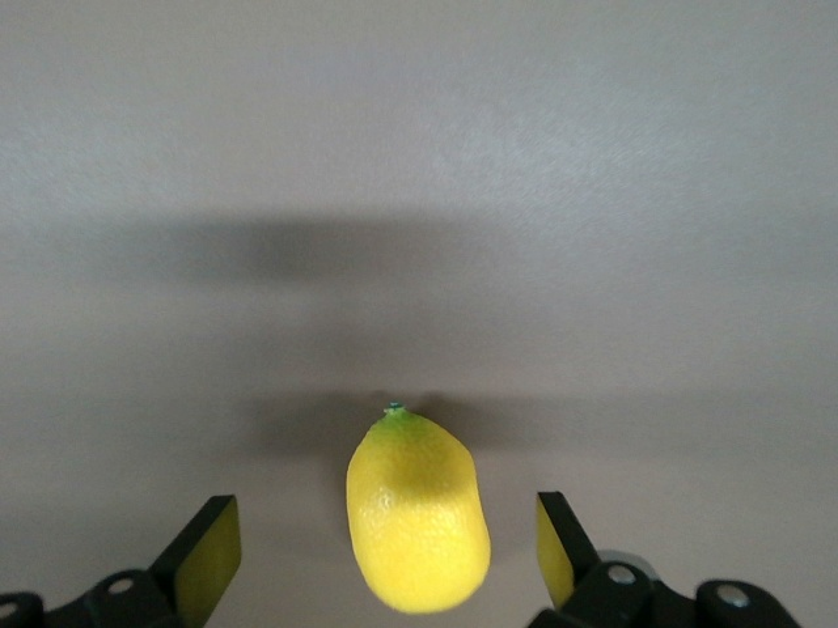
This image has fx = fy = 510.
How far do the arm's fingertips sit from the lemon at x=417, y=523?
4.4 centimeters
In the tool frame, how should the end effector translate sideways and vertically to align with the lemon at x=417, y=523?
right: 0.9 centimeters, then down: 2.7 centimeters
